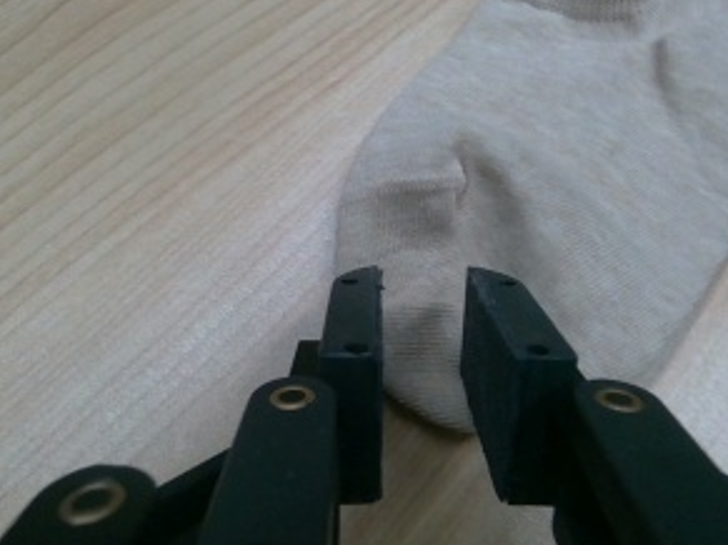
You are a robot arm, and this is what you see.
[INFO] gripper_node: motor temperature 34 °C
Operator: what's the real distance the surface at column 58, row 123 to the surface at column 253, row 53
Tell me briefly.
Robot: Estimated: 5 cm.
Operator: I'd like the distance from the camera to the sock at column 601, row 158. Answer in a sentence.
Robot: The camera is 11 cm from the sock at column 601, row 158.
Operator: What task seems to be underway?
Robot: Picking up a sock
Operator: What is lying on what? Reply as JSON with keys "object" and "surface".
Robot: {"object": "sock", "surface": "wood-grain surface"}
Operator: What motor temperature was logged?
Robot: 34 °C
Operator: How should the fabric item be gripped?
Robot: Pinch a fold and lift gently
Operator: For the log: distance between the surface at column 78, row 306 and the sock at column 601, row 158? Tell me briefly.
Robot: About 12 cm.
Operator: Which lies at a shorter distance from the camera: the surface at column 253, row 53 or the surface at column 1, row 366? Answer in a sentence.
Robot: It's the surface at column 1, row 366.
